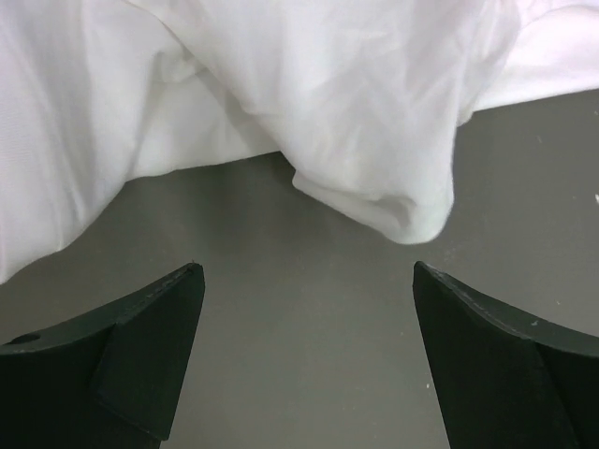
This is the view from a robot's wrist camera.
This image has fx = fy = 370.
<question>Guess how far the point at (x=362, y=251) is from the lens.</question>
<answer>0.200 m</answer>
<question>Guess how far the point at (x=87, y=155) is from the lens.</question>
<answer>0.145 m</answer>
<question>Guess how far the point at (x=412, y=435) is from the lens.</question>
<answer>0.242 m</answer>
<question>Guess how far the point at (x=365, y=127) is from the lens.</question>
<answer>0.146 m</answer>
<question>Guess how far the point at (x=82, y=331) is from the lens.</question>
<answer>0.079 m</answer>
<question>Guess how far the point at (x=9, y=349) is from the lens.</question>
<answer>0.062 m</answer>
